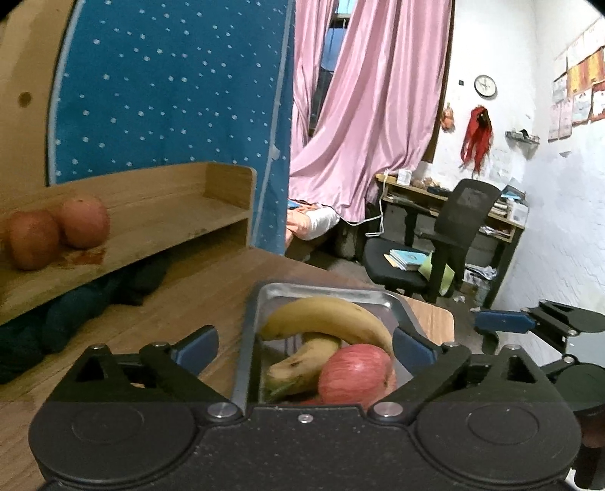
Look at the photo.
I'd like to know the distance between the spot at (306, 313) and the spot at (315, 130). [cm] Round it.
Around 235 cm, point to point.

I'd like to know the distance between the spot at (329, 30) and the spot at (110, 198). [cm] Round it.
Around 276 cm, point to point.

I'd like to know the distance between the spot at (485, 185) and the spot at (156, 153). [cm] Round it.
Around 135 cm, point to point.

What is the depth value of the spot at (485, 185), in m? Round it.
The spot at (485, 185) sits about 1.13 m away.

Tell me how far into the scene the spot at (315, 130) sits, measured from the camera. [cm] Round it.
Its depth is about 228 cm.

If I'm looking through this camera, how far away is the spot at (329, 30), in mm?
It's about 2015 mm away.

